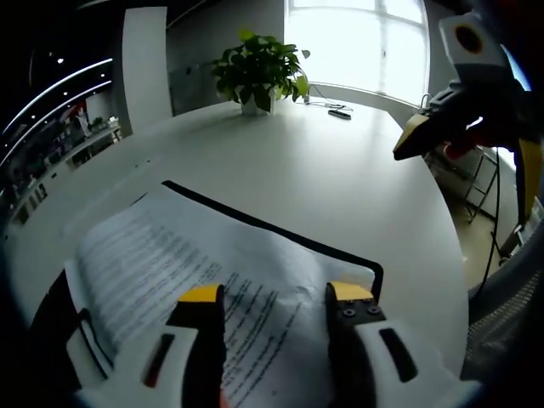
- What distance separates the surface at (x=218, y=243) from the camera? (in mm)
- 154 millimetres.
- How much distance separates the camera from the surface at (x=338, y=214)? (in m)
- 0.195 metres.
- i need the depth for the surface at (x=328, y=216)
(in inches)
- 7.6 inches.
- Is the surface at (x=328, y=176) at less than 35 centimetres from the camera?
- Yes.
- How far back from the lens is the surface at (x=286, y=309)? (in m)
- 0.104 metres.
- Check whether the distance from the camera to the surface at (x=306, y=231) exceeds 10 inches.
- No.
